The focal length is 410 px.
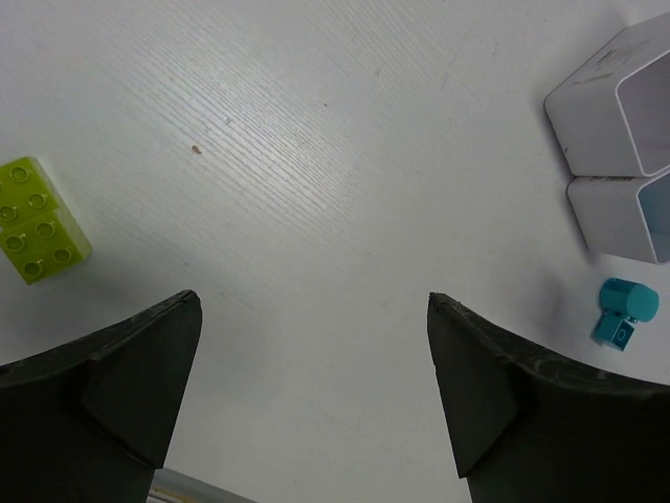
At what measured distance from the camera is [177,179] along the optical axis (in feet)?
0.912

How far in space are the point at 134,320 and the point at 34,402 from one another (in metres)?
0.046

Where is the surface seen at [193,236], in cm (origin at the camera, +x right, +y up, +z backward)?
(-9.4, 1.3, -28.8)

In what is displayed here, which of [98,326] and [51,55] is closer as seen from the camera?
[51,55]

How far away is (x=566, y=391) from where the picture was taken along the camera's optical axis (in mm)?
62

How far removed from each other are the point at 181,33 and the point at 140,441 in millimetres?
254

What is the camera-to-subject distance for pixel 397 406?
0.387 meters

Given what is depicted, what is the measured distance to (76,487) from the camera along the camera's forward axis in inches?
3.15

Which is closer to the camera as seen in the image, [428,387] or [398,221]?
[398,221]

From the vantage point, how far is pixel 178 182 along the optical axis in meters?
0.279

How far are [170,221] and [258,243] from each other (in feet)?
0.209

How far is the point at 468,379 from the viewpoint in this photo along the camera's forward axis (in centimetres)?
10.5

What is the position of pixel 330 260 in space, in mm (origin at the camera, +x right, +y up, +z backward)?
(2, -4, -333)

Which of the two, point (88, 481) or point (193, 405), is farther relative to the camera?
point (193, 405)

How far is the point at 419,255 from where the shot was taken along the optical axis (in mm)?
367

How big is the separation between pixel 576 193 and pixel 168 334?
43.1 cm

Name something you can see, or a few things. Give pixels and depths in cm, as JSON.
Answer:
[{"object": "bins", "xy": [602, 114], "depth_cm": 35.0}, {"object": "lime lego", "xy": [40, 219], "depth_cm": 22.0}]

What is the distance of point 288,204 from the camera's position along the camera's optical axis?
1.022 feet
